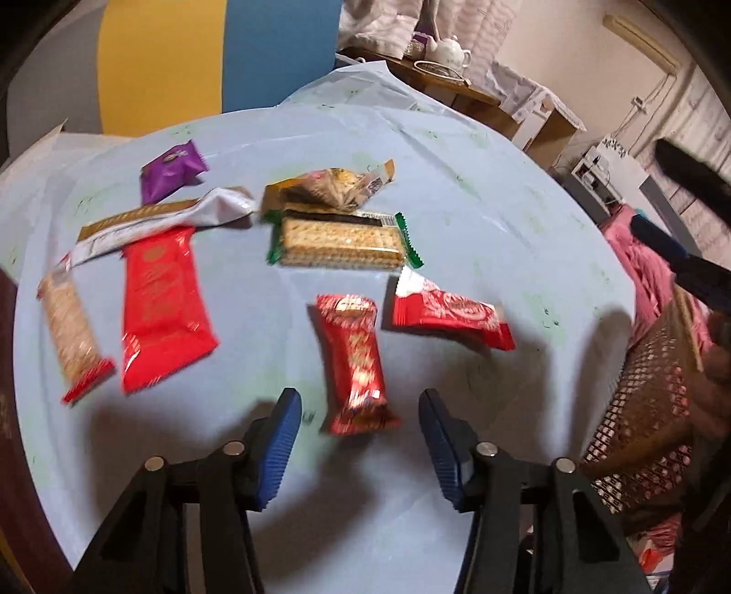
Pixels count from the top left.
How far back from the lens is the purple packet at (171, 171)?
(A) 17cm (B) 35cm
(A) 17cm
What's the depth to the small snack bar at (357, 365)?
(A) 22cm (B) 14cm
(B) 14cm
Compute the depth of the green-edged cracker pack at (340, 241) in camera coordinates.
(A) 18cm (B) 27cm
(A) 18cm
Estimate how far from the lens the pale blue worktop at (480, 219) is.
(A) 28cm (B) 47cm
(A) 28cm
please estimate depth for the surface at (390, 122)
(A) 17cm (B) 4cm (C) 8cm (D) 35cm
(D) 35cm
